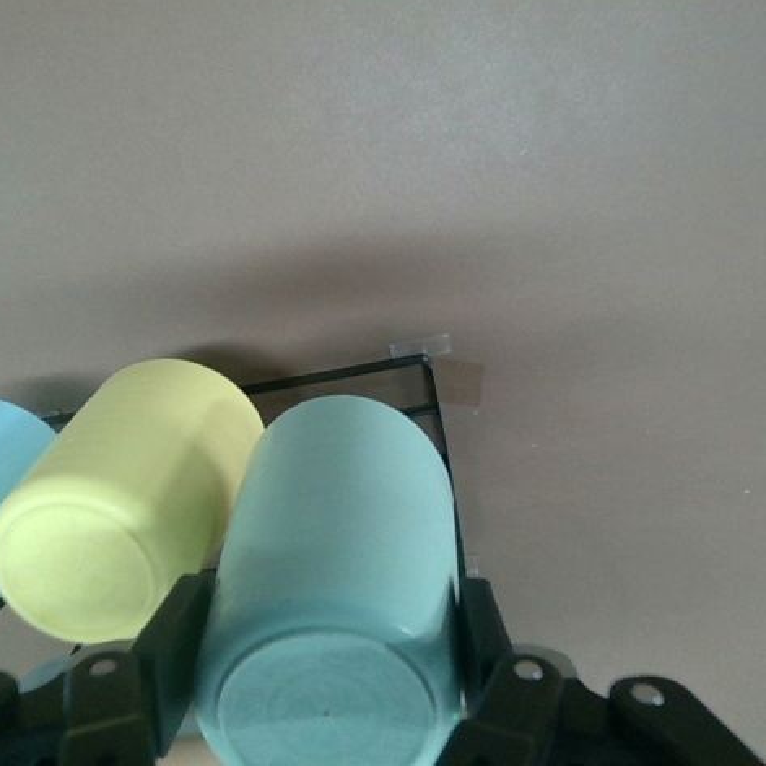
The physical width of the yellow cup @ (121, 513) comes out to 0.059 metres.
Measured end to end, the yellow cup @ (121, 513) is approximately 0.100 metres.
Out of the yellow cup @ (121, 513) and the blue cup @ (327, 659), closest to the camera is the blue cup.
